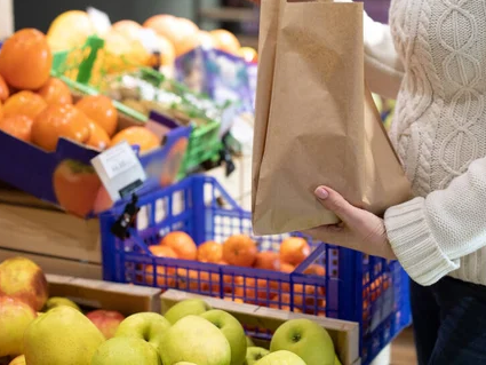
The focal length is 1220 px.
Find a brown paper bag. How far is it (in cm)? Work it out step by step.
Pixel: (316, 119)
Edges: (307, 2), (325, 222)
Size in pixels = √((325 − 307)² + (222 − 2)²) = 221 px
True size ≈ 32.0 cm
Distance from the camera = focal length × true size / size in pixels = 1220 × 32.0 / 221 = 176.7 cm
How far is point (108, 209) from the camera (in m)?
2.237
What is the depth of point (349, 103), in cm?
176.8
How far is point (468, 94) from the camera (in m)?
1.808
